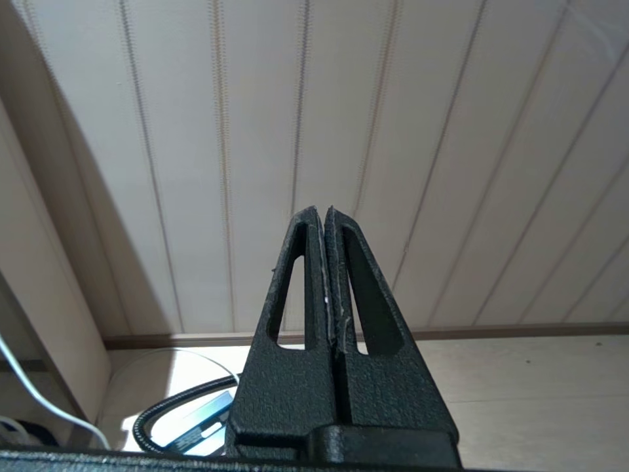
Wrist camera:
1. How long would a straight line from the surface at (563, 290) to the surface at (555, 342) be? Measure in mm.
199
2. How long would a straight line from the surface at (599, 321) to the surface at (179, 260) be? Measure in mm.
1181
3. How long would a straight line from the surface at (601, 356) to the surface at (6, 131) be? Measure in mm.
1503
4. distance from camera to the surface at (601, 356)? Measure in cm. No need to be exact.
123
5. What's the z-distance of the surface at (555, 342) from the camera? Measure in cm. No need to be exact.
125
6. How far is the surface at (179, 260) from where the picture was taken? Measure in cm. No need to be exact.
95
